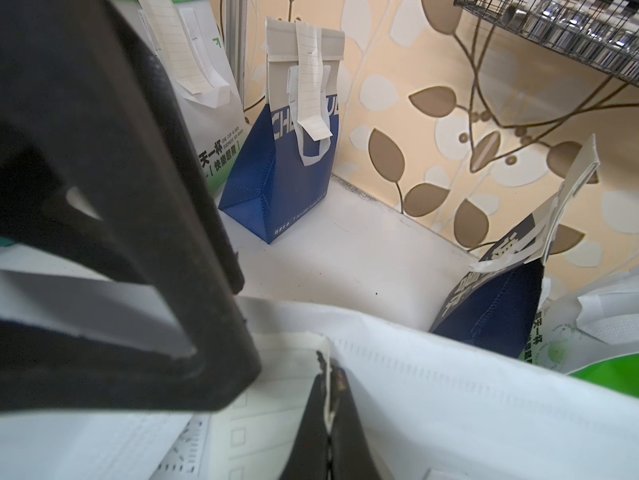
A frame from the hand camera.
Can you tell if the spot at pixel (430, 186) is closer to the camera than the spot at pixel (532, 139)?

no

distance camera the blue bag seen at (288, 167)

Estimated at 15.3 in.

whats closer to the camera the spot at pixel (634, 136) or the spot at pixel (259, 61)

The spot at pixel (634, 136) is closest.

Does the spot at pixel (196, 61) lie farther from the camera than the spot at pixel (403, 53)?

no

What's the as-the-crow-flies distance from the blue bag seen at (288, 167) to the spot at pixel (634, 136)?

Approximately 19.9 in.

